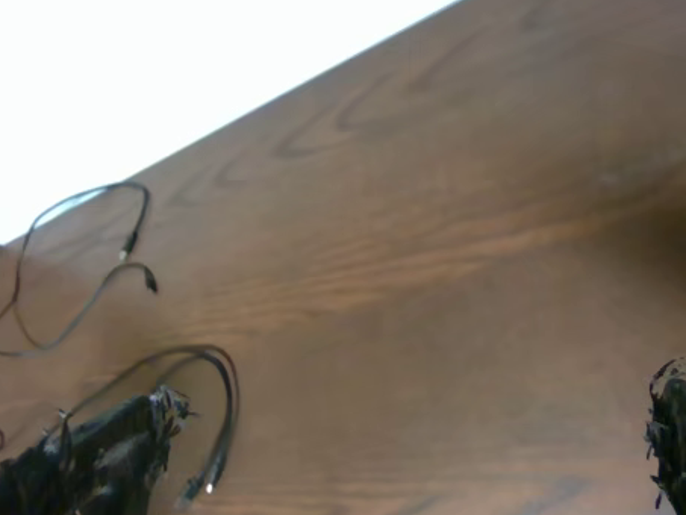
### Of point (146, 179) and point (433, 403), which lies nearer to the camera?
Point (433, 403)

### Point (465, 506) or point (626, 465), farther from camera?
Point (465, 506)

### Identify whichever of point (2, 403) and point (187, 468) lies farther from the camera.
Point (2, 403)

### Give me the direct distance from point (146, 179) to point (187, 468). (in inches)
19 in

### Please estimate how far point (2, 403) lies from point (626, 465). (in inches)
34 in

